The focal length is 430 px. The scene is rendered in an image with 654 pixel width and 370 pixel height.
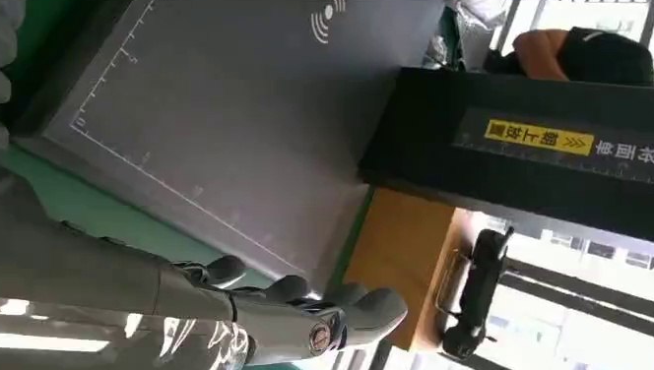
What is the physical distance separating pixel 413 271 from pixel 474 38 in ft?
1.653

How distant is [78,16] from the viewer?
0.663 feet

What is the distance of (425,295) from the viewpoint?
534 mm

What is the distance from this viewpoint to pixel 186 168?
270 mm

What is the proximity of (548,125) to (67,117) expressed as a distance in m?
0.399

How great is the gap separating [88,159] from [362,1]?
0.301 metres

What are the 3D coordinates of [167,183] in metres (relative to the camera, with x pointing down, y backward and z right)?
(-0.001, -0.260, -0.100)

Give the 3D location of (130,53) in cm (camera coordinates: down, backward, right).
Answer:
(-7.0, -21.6, -10.4)

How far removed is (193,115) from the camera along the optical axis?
265 mm

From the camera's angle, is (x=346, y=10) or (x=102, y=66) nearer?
(x=102, y=66)

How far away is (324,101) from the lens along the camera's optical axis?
15.41 inches

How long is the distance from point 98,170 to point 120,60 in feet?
0.196

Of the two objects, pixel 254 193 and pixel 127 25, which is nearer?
pixel 127 25

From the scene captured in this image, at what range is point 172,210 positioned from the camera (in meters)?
0.269

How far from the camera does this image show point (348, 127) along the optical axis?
0.437 metres

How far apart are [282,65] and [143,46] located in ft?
0.410

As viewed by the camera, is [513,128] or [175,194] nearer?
[175,194]

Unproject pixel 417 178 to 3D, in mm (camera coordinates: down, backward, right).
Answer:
(-7, -449, 92)

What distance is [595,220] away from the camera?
0.375m

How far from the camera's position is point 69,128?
0.650 ft

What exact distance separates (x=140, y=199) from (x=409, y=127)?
31.0 centimetres
